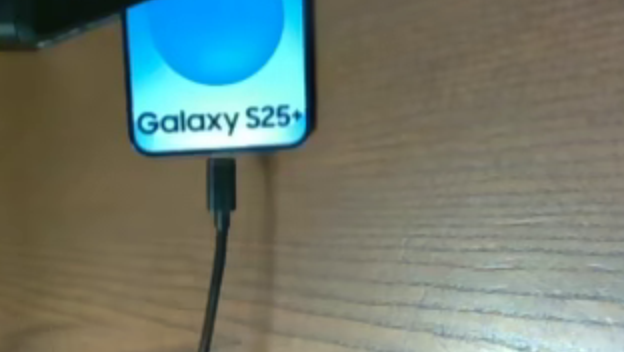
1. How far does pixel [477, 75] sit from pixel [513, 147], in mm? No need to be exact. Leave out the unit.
28
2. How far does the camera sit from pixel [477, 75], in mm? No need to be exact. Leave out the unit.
245
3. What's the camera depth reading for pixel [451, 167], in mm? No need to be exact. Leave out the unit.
253
